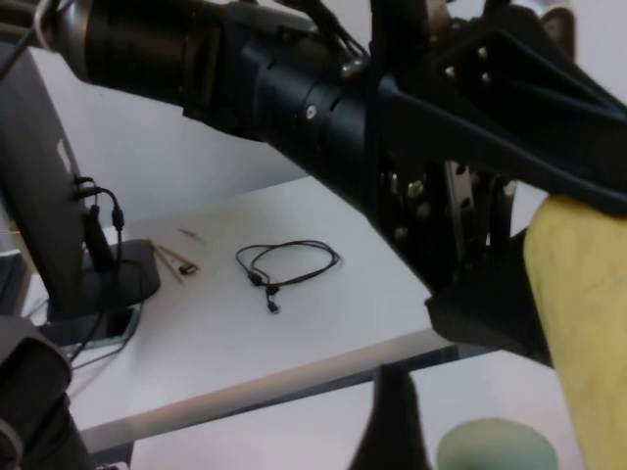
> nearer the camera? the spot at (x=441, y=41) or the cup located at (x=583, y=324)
The cup located at (x=583, y=324).
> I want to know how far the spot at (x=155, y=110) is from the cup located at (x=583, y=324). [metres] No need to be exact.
Around 1.14 m.
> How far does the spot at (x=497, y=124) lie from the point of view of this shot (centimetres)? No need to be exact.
Around 17 cm.
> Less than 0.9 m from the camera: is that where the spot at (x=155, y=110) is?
No.
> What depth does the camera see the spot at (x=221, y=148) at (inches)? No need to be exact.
Around 48 in.
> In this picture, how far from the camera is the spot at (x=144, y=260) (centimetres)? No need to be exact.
Around 99 cm.
